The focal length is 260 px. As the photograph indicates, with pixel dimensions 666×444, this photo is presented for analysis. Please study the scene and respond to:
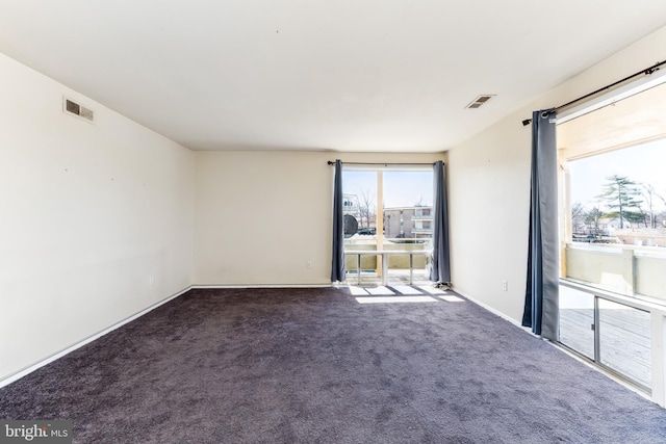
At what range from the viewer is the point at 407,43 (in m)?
1.88

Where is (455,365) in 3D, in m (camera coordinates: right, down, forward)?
(1.06, 1.24, 2.28)

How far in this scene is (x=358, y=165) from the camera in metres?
4.96

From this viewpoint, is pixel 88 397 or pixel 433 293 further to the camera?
pixel 433 293

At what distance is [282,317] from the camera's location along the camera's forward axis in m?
3.42

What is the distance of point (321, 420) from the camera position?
65.1 inches

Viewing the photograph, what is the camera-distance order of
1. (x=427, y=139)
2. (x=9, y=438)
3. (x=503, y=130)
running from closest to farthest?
(x=9, y=438) → (x=503, y=130) → (x=427, y=139)

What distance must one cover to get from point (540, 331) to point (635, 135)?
2.27 meters

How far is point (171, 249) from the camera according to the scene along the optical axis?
419 centimetres

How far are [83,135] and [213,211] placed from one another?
2289 millimetres

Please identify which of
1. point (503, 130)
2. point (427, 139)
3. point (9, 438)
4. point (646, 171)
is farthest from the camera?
point (427, 139)

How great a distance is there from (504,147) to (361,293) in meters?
2.98

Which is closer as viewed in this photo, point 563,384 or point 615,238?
point 563,384

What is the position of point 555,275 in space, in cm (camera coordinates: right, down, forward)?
(215, 51, 254)

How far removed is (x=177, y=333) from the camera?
294 cm

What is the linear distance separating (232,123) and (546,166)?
3.61 meters

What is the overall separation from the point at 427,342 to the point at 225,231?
382cm

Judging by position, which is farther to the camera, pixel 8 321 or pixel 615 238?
pixel 615 238

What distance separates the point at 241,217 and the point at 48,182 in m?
2.68

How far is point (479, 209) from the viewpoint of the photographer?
3883 mm

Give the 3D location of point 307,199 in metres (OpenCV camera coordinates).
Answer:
(-0.48, -0.43, 4.91)

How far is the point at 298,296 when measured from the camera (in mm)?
4316

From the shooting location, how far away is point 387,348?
2584mm
